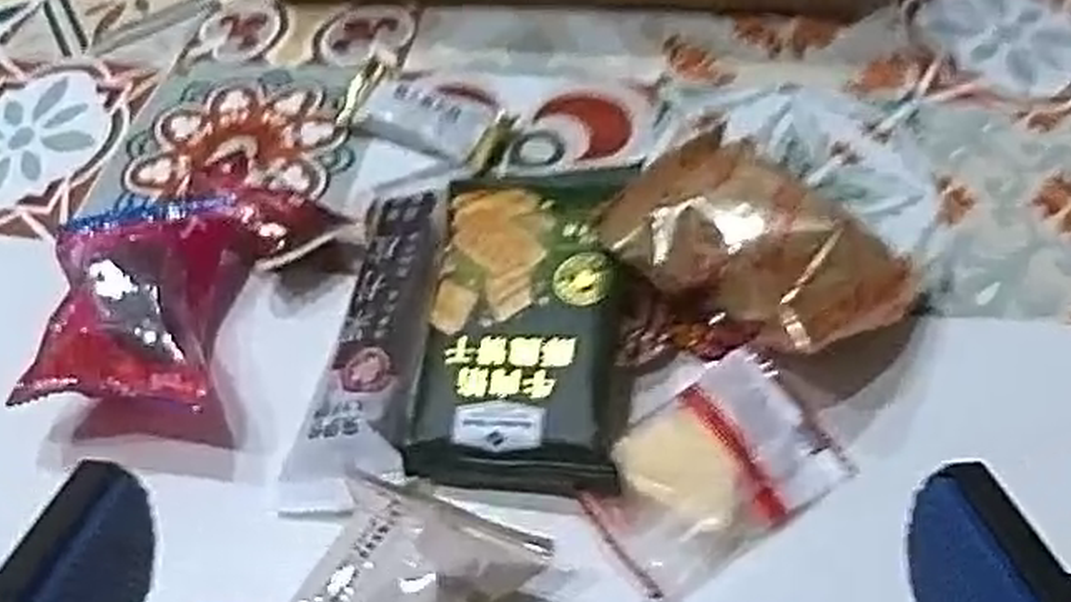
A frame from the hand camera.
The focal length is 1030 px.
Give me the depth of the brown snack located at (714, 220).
249 mm.

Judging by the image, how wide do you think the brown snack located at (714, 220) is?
38 mm.

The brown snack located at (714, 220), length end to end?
71 mm.

